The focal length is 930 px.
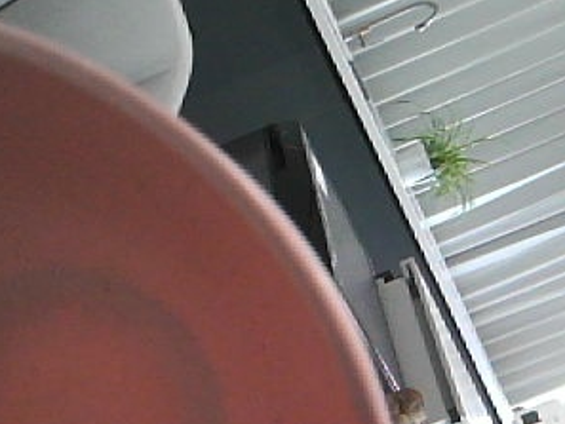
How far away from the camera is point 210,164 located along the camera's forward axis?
0.424ft

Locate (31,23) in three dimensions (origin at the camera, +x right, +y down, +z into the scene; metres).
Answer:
(-0.267, -0.201, 1.054)

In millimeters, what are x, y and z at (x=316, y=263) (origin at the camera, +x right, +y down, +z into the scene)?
(4, 7, 119)

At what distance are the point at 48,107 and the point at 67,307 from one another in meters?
0.042

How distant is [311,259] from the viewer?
120 mm

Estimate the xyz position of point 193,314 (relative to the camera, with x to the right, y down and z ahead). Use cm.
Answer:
(-1.5, 1.7, 15.5)

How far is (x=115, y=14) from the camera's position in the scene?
1.079 metres

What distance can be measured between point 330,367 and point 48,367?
5.8 centimetres

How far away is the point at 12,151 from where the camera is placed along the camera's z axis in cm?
14.6

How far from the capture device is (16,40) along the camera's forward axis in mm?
130

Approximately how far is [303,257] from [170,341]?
0.160 ft

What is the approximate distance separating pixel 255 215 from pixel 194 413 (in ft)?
0.171

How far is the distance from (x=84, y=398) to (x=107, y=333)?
1.3 cm

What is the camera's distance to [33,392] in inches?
6.70

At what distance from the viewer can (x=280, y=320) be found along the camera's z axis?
141 millimetres

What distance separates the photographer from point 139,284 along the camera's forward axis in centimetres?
15.8

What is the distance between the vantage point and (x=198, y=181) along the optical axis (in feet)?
0.437
